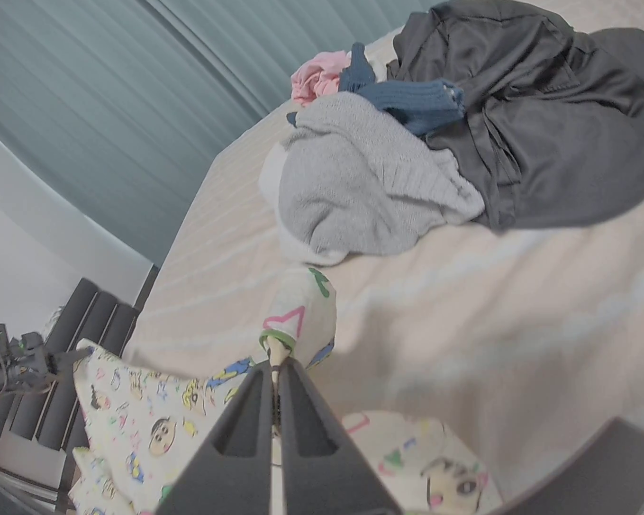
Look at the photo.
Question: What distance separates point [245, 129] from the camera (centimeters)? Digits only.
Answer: 121.0

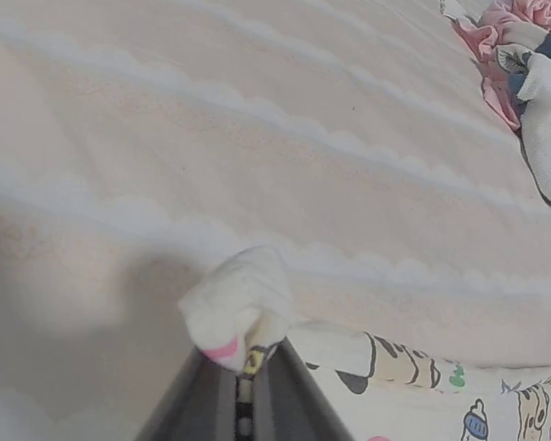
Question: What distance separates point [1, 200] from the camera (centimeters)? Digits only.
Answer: 11.1

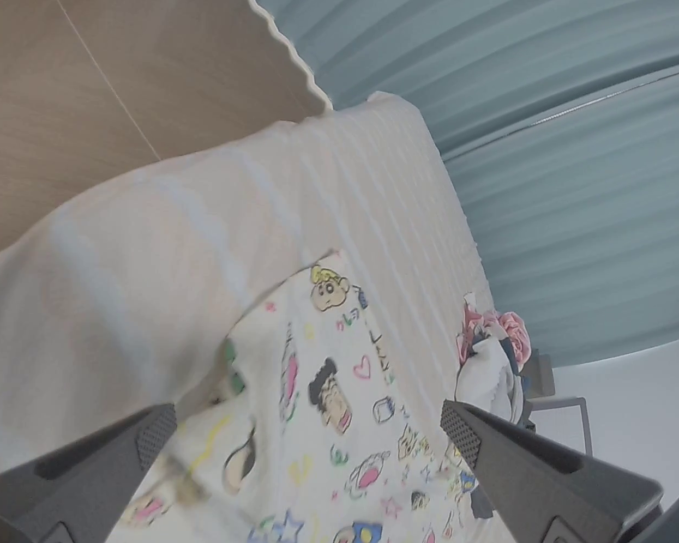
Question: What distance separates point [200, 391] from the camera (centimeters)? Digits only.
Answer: 13.3

